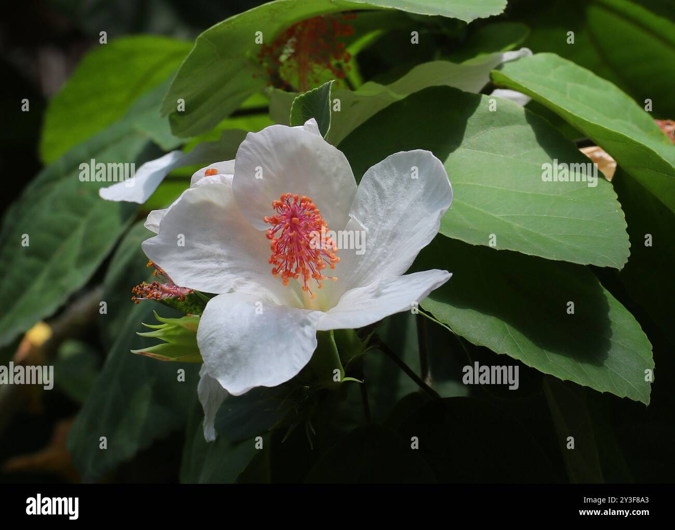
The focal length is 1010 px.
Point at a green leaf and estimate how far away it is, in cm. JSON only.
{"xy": [499, 175], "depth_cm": 37.7}
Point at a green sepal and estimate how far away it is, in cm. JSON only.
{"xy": [173, 340], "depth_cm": 34.3}
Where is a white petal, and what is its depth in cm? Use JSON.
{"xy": [394, 217], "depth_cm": 33.9}
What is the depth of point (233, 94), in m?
0.437
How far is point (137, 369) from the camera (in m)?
0.488
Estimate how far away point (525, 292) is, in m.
0.362
